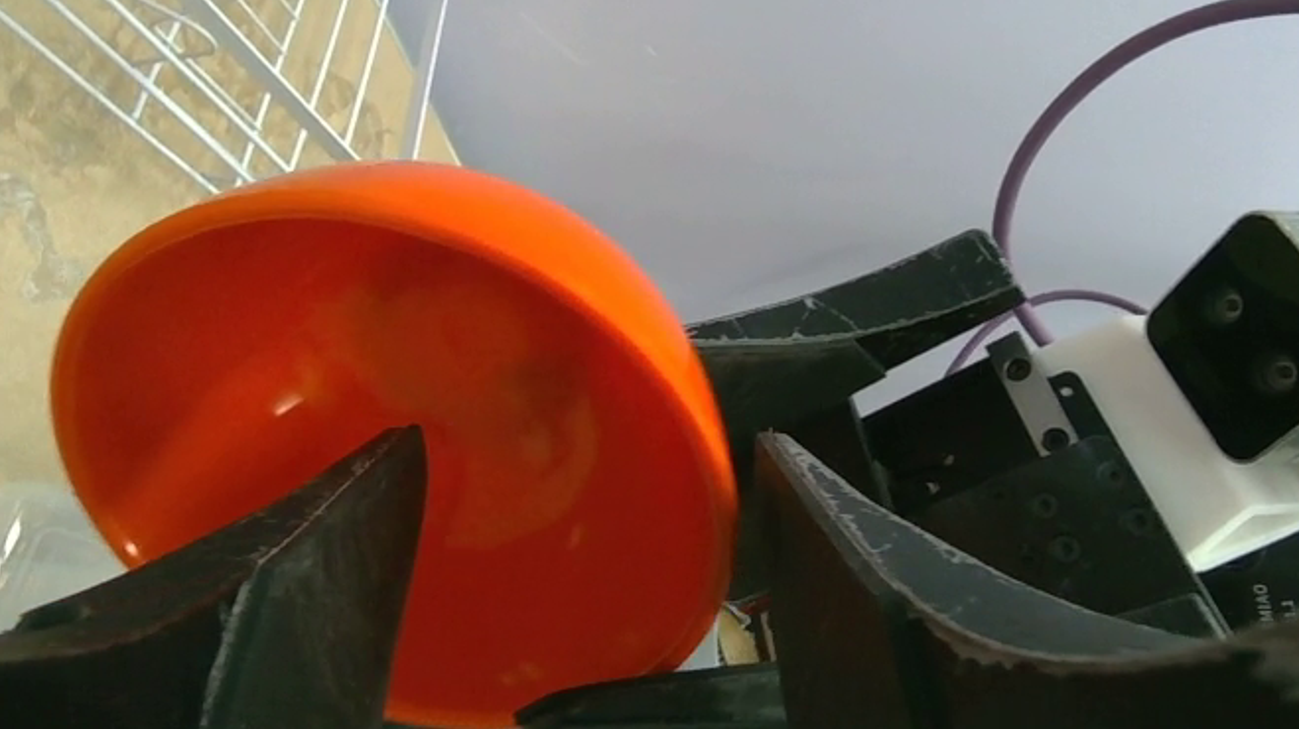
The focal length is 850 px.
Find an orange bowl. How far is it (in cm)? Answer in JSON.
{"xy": [355, 300], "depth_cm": 17.0}
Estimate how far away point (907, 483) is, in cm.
21.4
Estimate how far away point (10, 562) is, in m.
0.279
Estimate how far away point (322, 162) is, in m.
0.530
